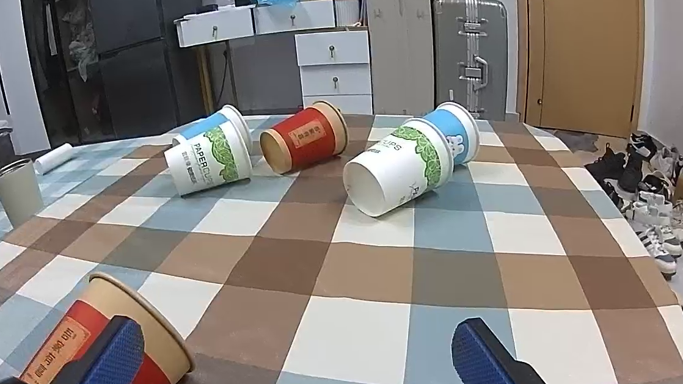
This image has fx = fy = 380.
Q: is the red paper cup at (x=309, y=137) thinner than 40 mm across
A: No.
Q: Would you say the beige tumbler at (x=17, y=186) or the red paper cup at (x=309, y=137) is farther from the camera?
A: The beige tumbler.
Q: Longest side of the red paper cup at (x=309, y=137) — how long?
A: 109 mm.
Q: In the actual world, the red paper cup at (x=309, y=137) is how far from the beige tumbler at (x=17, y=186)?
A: 528 mm.
